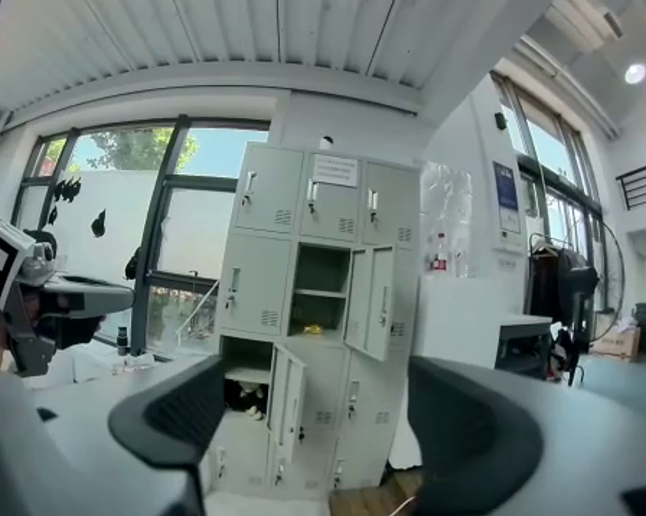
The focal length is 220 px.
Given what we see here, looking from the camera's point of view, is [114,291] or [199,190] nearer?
[114,291]

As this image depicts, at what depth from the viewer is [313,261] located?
133.3 centimetres

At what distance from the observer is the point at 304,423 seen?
866 millimetres

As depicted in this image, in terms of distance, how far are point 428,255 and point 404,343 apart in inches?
17.77

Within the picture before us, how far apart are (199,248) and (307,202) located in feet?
3.748

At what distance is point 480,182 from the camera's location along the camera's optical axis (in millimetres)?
1637

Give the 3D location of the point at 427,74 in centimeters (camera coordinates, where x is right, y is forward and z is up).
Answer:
(87.0, 135.8, 149.1)

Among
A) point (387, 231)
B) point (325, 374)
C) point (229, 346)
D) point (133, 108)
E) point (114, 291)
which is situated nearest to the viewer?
point (114, 291)

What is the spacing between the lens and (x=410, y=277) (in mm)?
995

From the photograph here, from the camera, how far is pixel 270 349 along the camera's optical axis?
1276 mm

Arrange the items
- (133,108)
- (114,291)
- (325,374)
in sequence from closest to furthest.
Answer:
(114,291)
(325,374)
(133,108)

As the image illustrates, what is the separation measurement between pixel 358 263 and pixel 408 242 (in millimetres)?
285

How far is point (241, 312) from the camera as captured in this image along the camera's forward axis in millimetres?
886

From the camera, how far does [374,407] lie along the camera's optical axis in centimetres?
91.2

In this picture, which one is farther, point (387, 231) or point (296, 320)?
point (296, 320)

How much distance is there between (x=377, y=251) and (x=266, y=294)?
496 mm

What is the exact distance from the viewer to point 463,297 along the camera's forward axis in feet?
3.134

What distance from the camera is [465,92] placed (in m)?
1.210

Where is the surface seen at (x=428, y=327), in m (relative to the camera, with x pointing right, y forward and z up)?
(0.482, 0.917, -0.319)

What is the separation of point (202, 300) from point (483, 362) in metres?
1.921

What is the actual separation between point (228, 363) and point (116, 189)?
1.985 m

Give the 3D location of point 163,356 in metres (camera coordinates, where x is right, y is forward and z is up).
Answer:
(-1.293, 1.447, -0.820)

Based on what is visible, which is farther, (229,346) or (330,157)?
(229,346)
